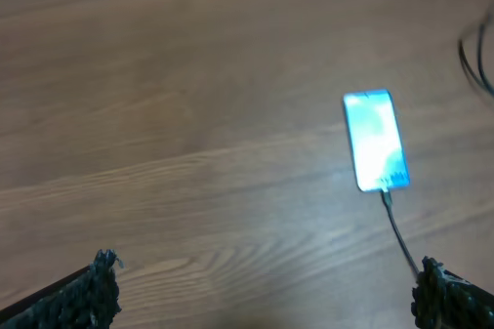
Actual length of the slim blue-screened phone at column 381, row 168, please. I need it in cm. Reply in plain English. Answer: The span of the slim blue-screened phone at column 381, row 168 along its longest direction is 16.3 cm.
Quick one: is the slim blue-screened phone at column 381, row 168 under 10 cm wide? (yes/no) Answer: yes
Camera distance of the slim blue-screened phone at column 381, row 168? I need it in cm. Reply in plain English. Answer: The distance from the camera to the slim blue-screened phone at column 381, row 168 is 48.3 cm.
